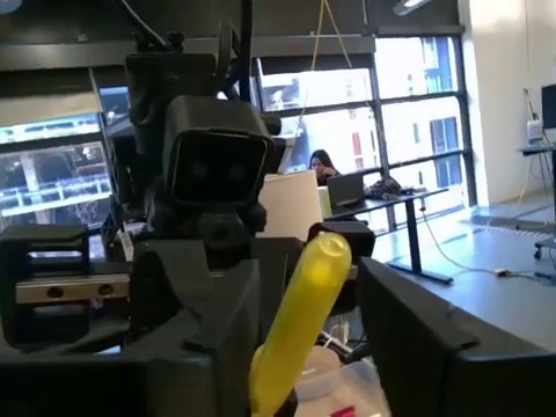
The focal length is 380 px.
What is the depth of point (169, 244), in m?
0.160
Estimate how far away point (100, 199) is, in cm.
358.4
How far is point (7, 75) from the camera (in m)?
3.261
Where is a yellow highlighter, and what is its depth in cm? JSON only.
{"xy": [321, 271], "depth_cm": 8.6}
